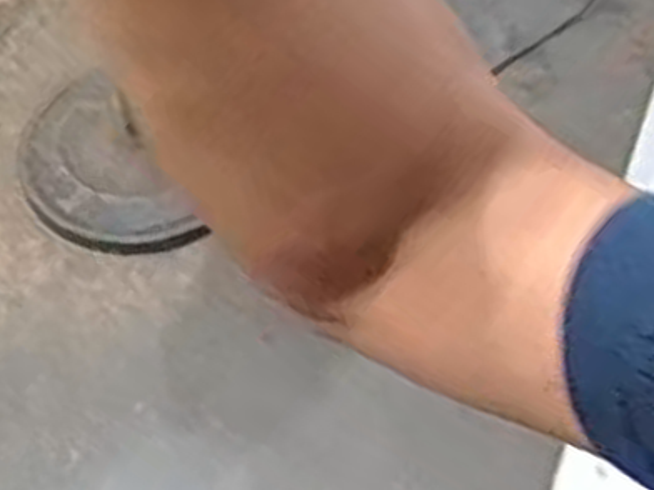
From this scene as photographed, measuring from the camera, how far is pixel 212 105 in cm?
27.3

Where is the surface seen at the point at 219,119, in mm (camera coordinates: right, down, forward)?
(-24, -28, 277)

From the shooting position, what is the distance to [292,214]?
0.989 ft

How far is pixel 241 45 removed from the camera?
0.26 meters

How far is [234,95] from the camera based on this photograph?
273 mm

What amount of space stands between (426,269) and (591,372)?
5.1 centimetres

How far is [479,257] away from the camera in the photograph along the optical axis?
0.32 m

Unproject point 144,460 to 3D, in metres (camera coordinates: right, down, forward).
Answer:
(-0.271, 0.320, 1.795)

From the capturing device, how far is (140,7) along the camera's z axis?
0.25 m

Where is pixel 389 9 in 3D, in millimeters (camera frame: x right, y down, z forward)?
(15, -57, 297)

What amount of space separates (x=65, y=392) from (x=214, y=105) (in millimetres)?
1642

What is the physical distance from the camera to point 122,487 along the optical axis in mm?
1778

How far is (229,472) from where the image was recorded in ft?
5.83

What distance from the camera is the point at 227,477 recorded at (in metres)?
1.77
